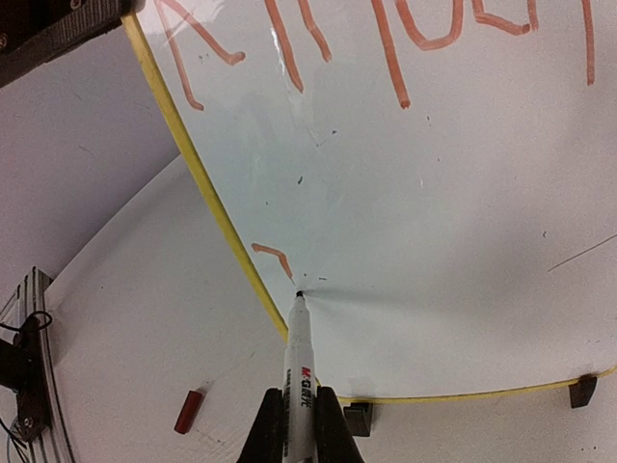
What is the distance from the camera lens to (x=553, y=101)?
0.072m

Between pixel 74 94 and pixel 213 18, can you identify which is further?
pixel 74 94

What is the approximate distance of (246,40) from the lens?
0.269 ft

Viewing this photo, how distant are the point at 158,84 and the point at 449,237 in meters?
0.112

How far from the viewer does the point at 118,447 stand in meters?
0.252

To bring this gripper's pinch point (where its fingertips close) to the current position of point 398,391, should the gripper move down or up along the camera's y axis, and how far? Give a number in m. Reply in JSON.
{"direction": "down", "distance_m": 0.047}

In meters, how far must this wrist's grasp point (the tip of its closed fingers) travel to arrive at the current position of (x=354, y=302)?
0.055

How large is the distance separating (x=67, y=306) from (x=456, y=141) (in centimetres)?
52.4

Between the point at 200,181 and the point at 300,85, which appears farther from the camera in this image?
the point at 200,181

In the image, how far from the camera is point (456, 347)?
148mm

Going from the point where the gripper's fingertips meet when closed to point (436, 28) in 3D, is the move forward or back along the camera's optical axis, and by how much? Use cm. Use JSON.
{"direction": "back", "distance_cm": 2.4}

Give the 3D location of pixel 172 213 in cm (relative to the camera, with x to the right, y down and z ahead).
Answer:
(-17.6, -2.6, 42.8)

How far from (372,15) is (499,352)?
164 millimetres

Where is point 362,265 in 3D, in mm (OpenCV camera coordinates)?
(23, 13, 126)

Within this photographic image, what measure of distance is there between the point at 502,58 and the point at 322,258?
0.306 feet

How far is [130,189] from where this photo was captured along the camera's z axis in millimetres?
515

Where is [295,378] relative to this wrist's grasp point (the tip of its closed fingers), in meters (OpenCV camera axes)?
(-0.004, -0.007, 0.001)

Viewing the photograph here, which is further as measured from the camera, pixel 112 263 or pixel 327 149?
pixel 112 263

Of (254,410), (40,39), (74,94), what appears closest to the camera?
(40,39)

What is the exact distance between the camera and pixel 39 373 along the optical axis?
32.7cm

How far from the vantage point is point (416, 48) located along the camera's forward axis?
75 mm

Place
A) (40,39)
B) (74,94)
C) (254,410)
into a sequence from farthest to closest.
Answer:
(74,94), (254,410), (40,39)

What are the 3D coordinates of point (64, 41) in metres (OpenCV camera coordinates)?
(-0.081, -0.065, 0.080)

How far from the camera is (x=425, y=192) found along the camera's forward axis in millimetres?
101

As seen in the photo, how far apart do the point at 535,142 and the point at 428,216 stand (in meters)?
0.044

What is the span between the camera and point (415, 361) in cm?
16.1

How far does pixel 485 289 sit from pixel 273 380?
0.620ft
